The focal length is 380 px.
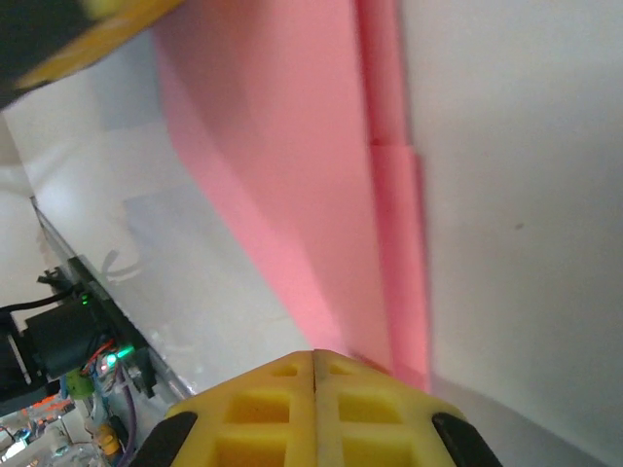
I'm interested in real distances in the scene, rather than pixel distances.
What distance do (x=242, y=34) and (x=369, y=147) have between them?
0.04m

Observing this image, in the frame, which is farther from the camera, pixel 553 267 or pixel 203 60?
pixel 203 60

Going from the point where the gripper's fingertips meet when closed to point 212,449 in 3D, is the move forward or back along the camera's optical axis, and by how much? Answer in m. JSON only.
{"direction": "back", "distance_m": 0.037}

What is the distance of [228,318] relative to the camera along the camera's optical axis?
161 millimetres

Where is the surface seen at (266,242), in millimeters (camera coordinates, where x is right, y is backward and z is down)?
(-13, -117, 3)

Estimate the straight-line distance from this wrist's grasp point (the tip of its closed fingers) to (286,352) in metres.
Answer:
0.04

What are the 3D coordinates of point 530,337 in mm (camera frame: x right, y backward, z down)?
(38, -65, 18)

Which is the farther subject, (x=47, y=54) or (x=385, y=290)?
(x=385, y=290)

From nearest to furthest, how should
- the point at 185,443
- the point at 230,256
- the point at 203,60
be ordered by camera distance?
1. the point at 185,443
2. the point at 203,60
3. the point at 230,256

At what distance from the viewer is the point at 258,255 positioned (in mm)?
124

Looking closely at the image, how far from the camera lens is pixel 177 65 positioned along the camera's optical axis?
120mm

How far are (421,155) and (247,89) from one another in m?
0.05

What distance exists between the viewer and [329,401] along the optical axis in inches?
2.65

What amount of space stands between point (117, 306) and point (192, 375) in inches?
6.16

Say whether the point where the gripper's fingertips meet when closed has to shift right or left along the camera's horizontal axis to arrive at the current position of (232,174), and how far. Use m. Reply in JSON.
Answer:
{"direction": "left", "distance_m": 0.025}

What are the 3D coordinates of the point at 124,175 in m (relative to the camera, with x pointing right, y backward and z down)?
(-0.098, -0.201, -0.031)

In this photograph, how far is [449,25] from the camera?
0.06 meters

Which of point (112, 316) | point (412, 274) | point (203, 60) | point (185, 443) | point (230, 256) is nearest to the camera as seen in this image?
point (185, 443)

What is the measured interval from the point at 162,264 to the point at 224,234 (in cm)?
8.4

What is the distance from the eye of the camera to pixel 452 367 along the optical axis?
0.08m

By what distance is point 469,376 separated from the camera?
0.252 ft

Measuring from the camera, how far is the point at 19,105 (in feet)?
1.23

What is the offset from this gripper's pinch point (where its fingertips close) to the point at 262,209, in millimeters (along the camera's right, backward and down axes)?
(-15, -18, -41)

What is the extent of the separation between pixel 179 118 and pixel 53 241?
21.32 inches

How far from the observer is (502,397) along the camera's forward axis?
0.238 ft

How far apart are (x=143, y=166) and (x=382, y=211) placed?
0.13 meters

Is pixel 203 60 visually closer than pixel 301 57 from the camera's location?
No
